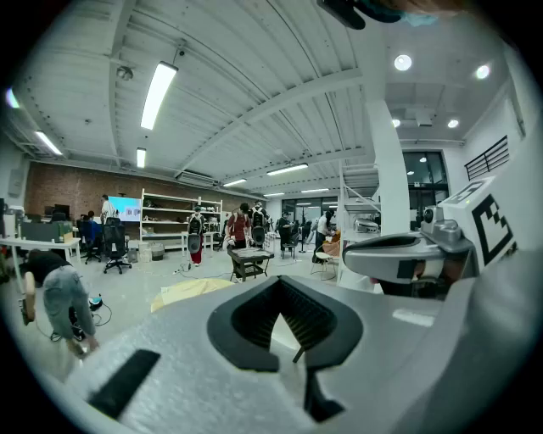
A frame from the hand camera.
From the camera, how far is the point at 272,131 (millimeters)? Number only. 2242
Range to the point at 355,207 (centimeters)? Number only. 164
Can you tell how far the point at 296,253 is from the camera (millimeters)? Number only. 4685
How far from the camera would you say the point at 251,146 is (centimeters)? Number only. 277
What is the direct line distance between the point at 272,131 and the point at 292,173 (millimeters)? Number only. 2253
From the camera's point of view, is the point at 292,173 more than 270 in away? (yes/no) No.
